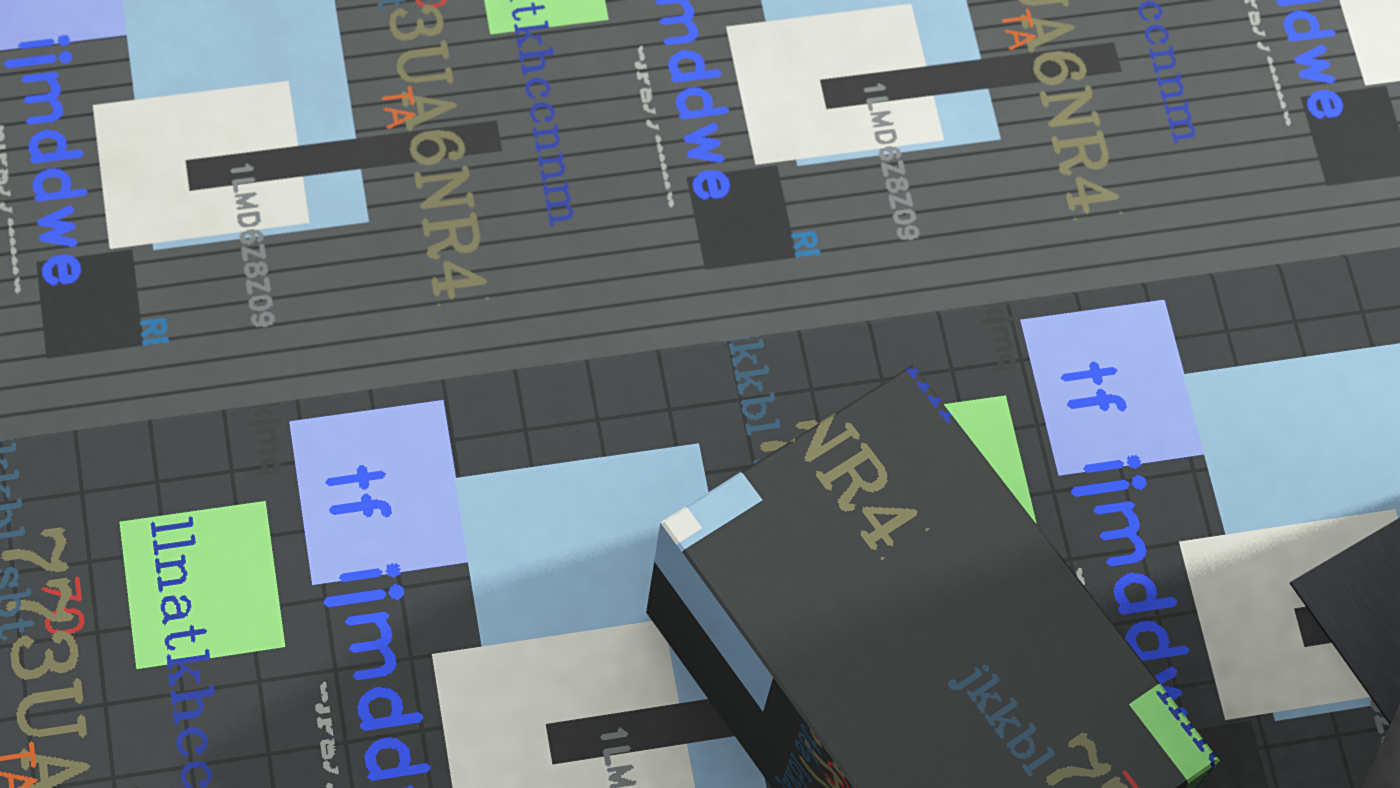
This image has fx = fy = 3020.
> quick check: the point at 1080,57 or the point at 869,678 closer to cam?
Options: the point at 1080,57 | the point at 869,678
the point at 869,678
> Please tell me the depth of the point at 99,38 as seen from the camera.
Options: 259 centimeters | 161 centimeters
161 centimeters
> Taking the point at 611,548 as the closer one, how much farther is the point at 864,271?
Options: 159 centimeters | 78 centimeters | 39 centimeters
78 centimeters
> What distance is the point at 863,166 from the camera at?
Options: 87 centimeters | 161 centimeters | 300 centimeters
161 centimeters
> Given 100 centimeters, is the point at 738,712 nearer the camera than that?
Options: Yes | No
Yes
